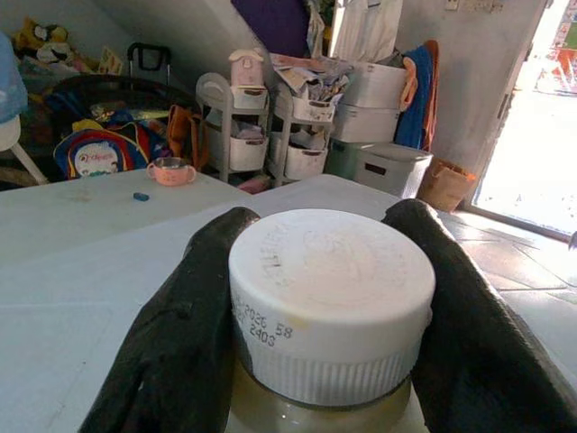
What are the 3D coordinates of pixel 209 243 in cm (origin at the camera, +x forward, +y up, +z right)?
(7.4, -0.7, -1.6)

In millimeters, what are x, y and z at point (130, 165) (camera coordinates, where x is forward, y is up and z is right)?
(1272, 155, -547)

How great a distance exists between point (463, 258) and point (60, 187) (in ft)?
3.723

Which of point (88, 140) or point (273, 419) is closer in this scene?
point (273, 419)

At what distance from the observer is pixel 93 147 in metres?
1.248

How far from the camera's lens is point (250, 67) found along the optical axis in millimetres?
1472

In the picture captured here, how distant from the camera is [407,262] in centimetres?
6.5

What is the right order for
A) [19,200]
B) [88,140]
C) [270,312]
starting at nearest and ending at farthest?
1. [270,312]
2. [19,200]
3. [88,140]

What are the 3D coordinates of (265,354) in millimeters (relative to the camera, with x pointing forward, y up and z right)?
(60, -24, -4)

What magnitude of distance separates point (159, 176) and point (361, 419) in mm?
1117

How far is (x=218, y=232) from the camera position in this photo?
0.077m

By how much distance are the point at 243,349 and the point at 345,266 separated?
23mm

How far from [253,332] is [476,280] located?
4.0 cm

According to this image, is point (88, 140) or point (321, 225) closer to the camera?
point (321, 225)

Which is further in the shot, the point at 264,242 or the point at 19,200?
the point at 19,200

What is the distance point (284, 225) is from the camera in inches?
2.96

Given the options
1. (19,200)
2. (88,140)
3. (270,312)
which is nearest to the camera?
(270,312)

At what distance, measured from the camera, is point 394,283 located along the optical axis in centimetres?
6.1

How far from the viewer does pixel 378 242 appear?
7.1 cm

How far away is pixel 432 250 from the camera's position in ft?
0.238

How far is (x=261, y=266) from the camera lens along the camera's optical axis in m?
0.063

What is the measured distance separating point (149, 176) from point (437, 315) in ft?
3.890

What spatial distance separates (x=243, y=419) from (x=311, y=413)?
0.044ft
